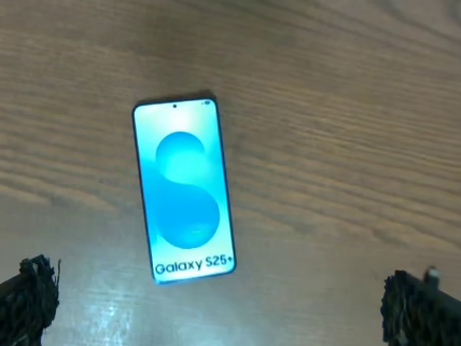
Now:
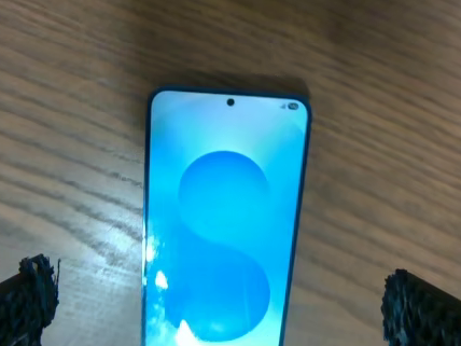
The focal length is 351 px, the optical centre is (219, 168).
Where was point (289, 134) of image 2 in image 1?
[208, 117]
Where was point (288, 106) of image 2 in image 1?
[204, 103]
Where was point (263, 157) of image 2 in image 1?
[197, 132]
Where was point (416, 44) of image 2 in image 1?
[264, 63]
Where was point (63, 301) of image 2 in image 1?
[98, 241]
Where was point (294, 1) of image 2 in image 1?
[198, 54]
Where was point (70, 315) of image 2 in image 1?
[104, 250]
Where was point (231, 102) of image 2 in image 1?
[175, 106]
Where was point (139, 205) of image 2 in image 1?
[136, 172]
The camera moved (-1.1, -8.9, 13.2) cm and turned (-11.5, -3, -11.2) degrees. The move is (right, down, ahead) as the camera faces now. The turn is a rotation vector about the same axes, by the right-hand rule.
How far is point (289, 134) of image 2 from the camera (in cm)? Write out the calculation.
Same point in image 1: (208, 117)
Lens distortion: small
Corrected for the turn = (208, 117) rotated by (11.5, 3, 11.2) degrees = (244, 43)
Parallax in y = 43 - 134 = -91 px
Pixels from centre = 43 - 168 = -125 px
Depth = (focal length * move down - pixels from centre * move ahead) / parallax = (351 * (-8.9) - (-125) * 13.2) / (-91) = (-3123.9 - (-1650)) / (-91) = -1473.9 / (-91) = 16.2 cm
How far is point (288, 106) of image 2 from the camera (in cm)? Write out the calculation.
Same point in image 1: (204, 103)
Lens distortion: small
Corrected for the turn = (204, 103) rotated by (11.5, 3, 11.2) degrees = (243, 27)
Parallax in y = 27 - 106 = -79 px
Pixels from centre = 27 - 168 = -141 px
Depth = (focal length * move down - pixels from centre * move ahead) / parallax = (351 * (-8.9) - (-141) * 13.2) / (-79) = (-3123.9 - (-1861.2)) / (-79) = -1262.7 / (-79) = 16.0 cm
